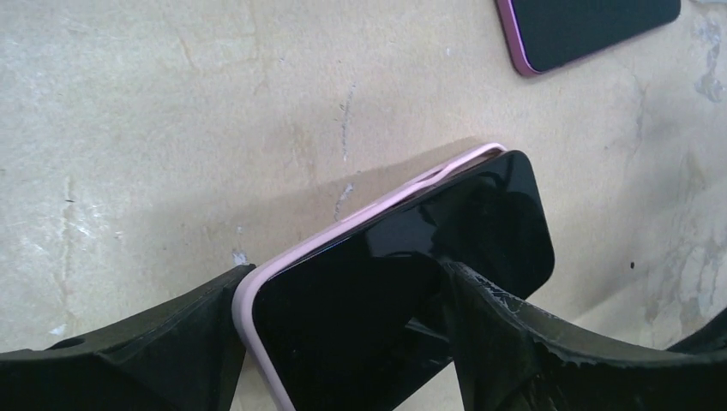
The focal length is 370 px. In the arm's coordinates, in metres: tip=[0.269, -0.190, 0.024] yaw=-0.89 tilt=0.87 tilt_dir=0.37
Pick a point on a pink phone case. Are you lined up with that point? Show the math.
Pink phone case: pixel (266, 271)
Spot straight below the gripper: (349, 271)
Offset right in the image ≈ -0.033 m
Offset up in the image ≈ 0.004 m
Image right, in the arm's axes = (cos(yaw), sin(yaw)) = (cos(-0.89), sin(-0.89)) = (0.629, -0.777)
Image up, in the arm's axes = (-sin(yaw), cos(yaw)) = (0.777, 0.629)
Move = offset right × image right + offset up × image up = -0.033 × (0.629, -0.777) + 0.004 × (0.777, 0.629) = (-0.018, 0.028) m
Target = tip + move = (0.269, -0.190) + (-0.018, 0.028) = (0.251, -0.162) m
Distance to move = √((-0.018)² + 0.028²) = 0.033 m
Lined up (within 0.02 m)? 0.033 ≥ 0.02, so no
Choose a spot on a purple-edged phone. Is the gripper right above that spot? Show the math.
Purple-edged phone: pixel (559, 30)
Spot straight below the gripper: (349, 271)
Offset right in the image ≈ 0.121 m
Offset up in the image ≈ 0.121 m
Image right, in the arm's axes = (cos(yaw), sin(yaw)) = (cos(-0.89), sin(-0.89)) = (0.629, -0.777)
Image up, in the arm's axes = (-sin(yaw), cos(yaw)) = (0.777, 0.629)
Move = offset right × image right + offset up × image up = 0.121 × (0.629, -0.777) + 0.121 × (0.777, 0.629) = (0.170, -0.018) m
Target = tip + move = (0.269, -0.190) + (0.170, -0.018) = (0.439, -0.208) m
Distance to move = √(0.170² + (-0.018)²) = 0.171 m
Lined up (within 0.02 m)? 0.171 ≥ 0.02, so no
